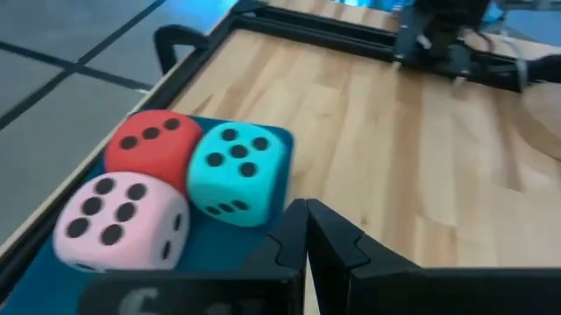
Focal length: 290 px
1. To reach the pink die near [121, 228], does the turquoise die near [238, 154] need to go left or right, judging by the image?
Left
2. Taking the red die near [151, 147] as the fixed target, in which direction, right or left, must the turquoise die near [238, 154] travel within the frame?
Left
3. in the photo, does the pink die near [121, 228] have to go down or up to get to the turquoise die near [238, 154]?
Up
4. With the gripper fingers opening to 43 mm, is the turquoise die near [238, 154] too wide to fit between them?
Yep
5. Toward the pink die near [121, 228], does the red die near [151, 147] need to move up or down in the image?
Down
